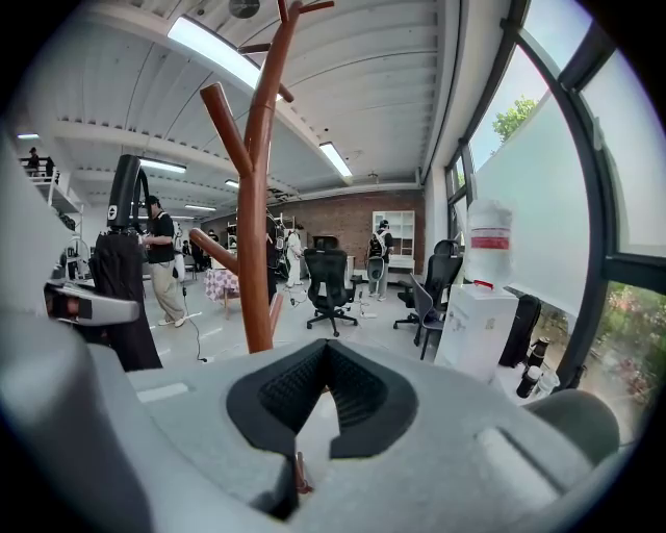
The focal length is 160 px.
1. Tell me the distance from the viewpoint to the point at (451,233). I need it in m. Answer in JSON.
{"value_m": 2.346}
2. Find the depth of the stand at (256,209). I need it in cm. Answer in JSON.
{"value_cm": 15.2}
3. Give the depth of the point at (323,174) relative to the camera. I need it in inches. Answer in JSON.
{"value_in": 140.1}
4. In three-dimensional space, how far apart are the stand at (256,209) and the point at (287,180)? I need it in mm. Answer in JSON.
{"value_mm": 4518}
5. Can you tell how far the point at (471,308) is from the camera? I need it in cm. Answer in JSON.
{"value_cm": 57.5}
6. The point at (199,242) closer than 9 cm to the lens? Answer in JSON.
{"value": false}
